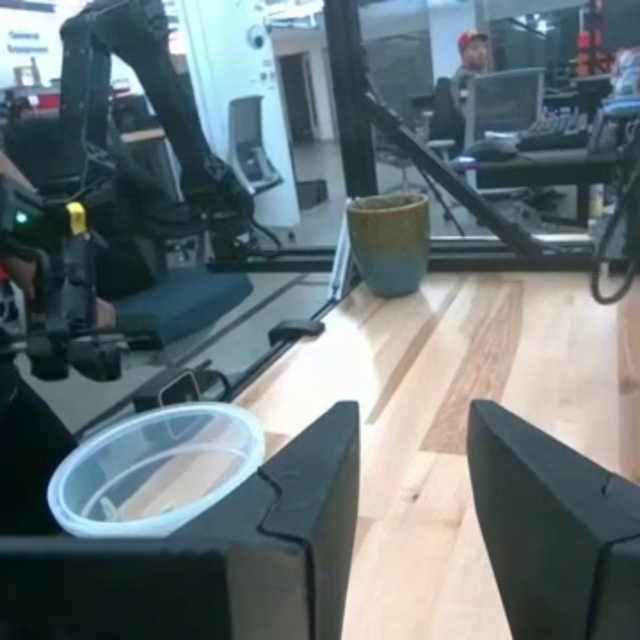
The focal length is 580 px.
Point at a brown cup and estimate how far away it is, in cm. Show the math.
Position in the image: (390, 230)
Edges: (352, 249), (428, 242)
Apparent span = √((428 - 352)² + (249 - 242)²) = 76 px
Physical span ≈ 9.2 cm
Distance = focal length · physical span / apparent span = 580 · 9.2 / 76 = 70.2 cm
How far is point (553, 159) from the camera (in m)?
1.18
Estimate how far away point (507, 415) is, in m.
0.09
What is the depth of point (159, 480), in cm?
33.3
